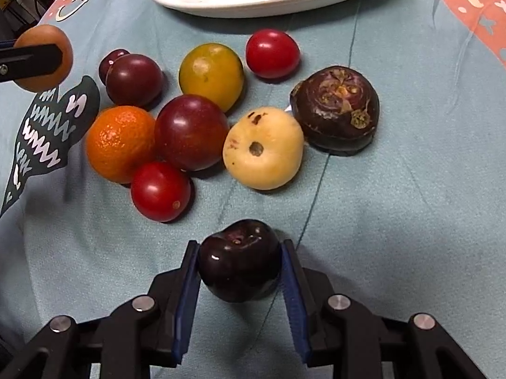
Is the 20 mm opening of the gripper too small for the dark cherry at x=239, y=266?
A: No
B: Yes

B

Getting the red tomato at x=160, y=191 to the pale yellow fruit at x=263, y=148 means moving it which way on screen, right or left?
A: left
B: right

B

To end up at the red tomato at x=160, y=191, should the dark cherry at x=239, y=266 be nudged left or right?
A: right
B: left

B

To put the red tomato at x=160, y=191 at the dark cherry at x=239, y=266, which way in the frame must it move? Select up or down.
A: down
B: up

A

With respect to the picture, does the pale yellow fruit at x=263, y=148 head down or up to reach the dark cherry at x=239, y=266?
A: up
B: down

B

